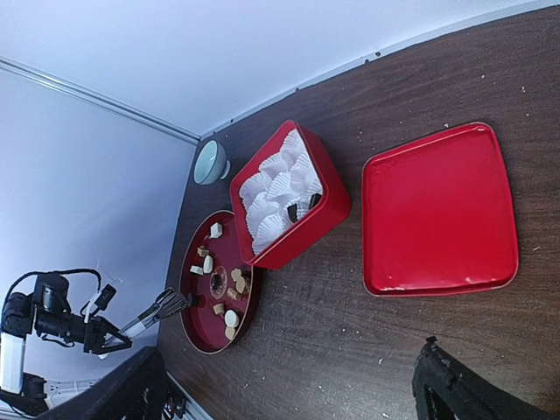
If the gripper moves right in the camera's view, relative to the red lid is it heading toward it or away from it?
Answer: toward it
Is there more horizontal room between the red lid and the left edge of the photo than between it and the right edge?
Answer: yes
